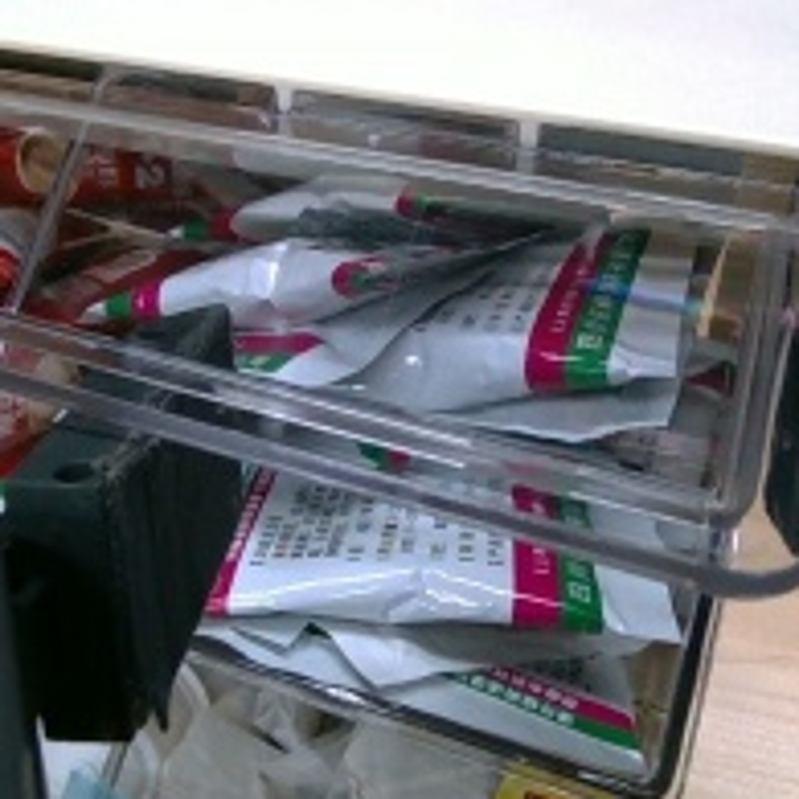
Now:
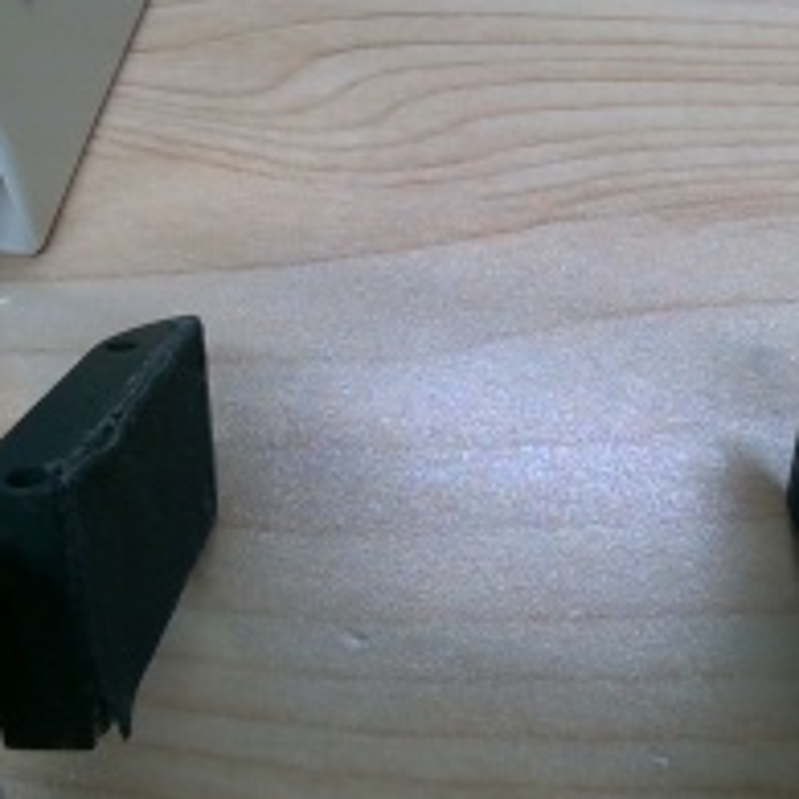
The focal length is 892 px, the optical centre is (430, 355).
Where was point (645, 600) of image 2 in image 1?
out of view
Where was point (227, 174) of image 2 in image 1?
out of view
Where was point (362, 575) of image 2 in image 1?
out of view
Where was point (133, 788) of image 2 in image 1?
out of view
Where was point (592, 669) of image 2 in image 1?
out of view
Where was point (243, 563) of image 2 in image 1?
out of view
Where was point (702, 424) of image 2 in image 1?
out of view
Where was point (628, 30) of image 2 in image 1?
out of view
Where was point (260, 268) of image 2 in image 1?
out of view
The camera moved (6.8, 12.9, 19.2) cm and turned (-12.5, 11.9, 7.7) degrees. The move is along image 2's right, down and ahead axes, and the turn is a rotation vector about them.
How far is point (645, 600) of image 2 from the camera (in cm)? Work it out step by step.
Same point in image 1: out of view, so can't triangulate
Depth by eye ≈ 9.9 cm
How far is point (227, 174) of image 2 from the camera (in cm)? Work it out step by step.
Same point in image 1: out of view, so can't triangulate
Depth by eye ≈ 12.7 cm
